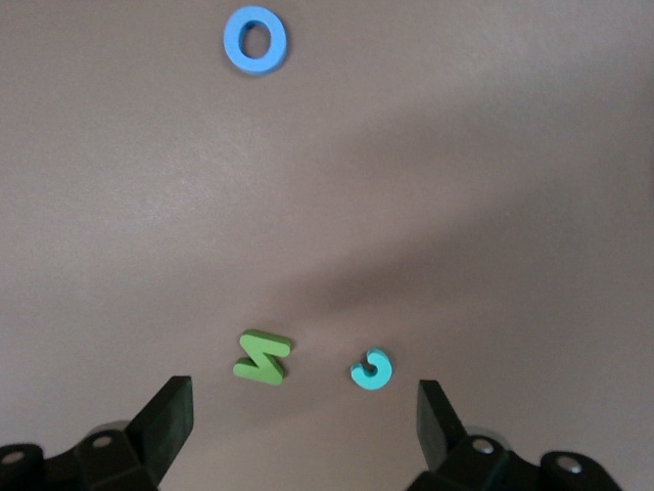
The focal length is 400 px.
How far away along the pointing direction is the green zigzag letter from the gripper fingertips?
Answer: The along-axis distance from the fingertips to the green zigzag letter works out to 8 cm.
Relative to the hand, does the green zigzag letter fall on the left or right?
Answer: The side of the gripper that the green zigzag letter is on is the left.
